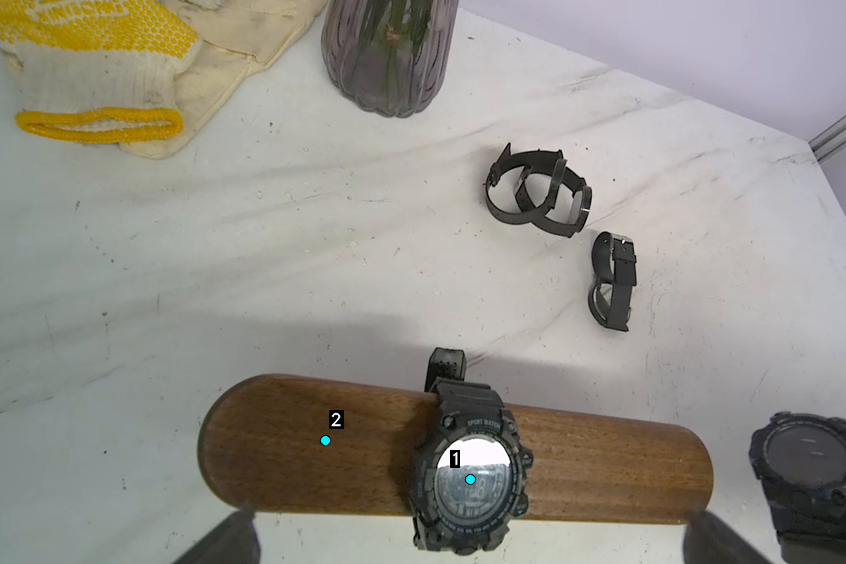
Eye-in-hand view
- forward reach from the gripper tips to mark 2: 6.5 cm.
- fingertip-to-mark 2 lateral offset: 6.0 cm left.
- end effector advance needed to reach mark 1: 6.0 cm.
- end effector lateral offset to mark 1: 0.2 cm left.
